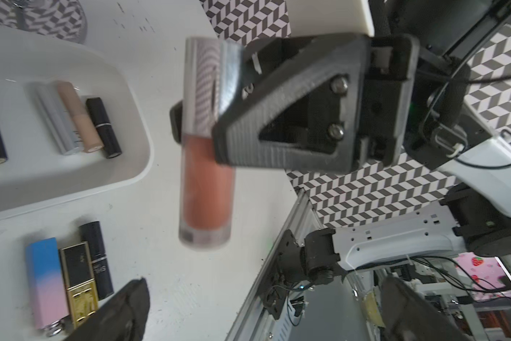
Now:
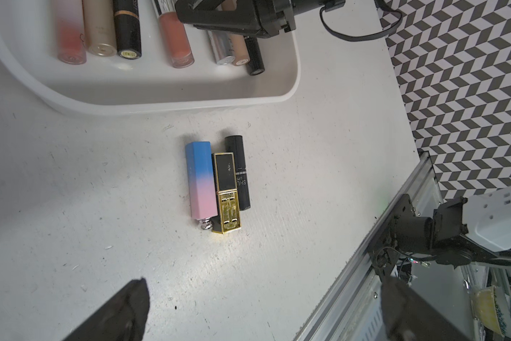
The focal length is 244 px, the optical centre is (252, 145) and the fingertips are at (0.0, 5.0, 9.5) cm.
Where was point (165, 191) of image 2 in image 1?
out of view
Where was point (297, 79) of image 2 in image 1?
[151, 158]
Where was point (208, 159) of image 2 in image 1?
[54, 256]
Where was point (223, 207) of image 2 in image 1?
[75, 303]
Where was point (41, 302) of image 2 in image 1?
out of view
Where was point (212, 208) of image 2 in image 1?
[62, 308]
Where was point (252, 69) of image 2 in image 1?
[108, 153]
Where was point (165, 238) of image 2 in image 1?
out of view
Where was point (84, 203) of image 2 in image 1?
out of view
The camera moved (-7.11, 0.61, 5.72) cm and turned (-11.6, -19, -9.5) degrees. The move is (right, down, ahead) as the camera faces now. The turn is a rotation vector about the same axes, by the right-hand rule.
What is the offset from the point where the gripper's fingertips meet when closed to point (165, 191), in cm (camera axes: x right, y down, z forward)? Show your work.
Same point in image 1: out of view, so can't triangulate
Depth by eye ≈ 23.7 cm
Right of the camera ≈ -8.4 cm
Down from the camera ≈ 4.2 cm
Offset = (right, down, depth) − fingertips = (-8.4, 4.2, 23.7) − (0.0, 5.0, 9.5) = (-8.4, -0.8, 14.2) cm
Between the fingers? no
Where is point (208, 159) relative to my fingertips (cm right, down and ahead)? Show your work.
Same point in image 1: (54, 256)
Lens distortion: small
Corrected for the turn = (54, 256) rotated by (11.6, 19, 9.5) degrees = (161, 167)
Disparity in x = 161 − 208 = -47 px
Pixels from centre = 161 − 252 = -91 px
Depth = (focal length × move right − pixels from centre × move ahead) / disparity = (244 × (-7.11) − (-91) × 5.72) / (-47) = (-1734.84 − (-520.52)) / (-47) = -1214.32 / (-47) = 25.8 cm
Right of the camera = (x − centre x) × depth / focal length = (208 − 252) × 25.8 / 244 = -4.7 cm
Down from the camera = (y − centre y) × depth / focal length = (159 − 145) × 25.8 / 244 = 1.5 cm
Offset = (right, down, depth) − fingertips = (-4.7, 1.5, 25.8) − (0.0, 5.0, 9.5) = (-4.7, -3.5, 16.3) cm
Between the fingers? no
